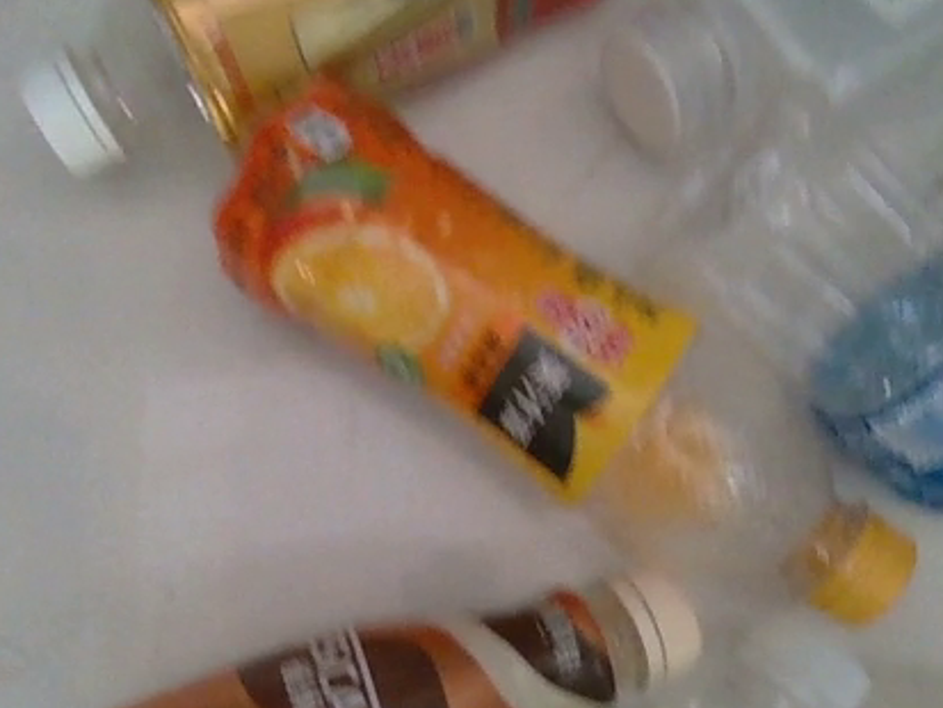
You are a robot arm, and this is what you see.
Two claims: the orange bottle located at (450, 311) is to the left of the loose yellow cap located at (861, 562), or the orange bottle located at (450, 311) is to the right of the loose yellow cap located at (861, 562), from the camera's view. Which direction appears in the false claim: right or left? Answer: right
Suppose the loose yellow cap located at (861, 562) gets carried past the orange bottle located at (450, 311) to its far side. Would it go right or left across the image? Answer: left
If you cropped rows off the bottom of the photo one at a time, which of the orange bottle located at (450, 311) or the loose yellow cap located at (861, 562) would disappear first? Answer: the loose yellow cap
